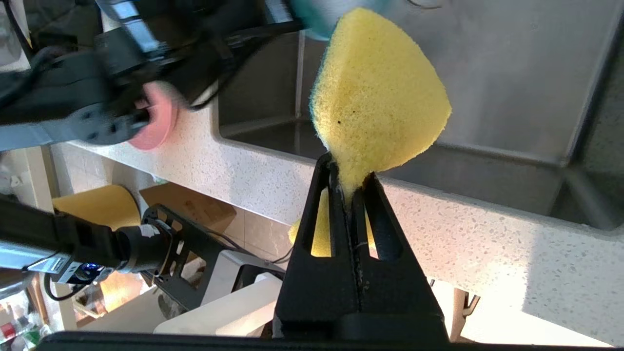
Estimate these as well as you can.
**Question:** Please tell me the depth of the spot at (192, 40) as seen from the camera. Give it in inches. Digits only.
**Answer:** 10.7

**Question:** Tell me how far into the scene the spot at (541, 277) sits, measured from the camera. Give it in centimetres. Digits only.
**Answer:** 30.0

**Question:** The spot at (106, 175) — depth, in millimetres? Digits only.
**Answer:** 2512

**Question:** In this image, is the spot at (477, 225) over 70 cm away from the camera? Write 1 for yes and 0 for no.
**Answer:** 0

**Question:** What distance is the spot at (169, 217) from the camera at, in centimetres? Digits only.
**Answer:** 64.4

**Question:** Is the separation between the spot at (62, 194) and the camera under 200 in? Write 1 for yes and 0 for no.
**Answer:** 1

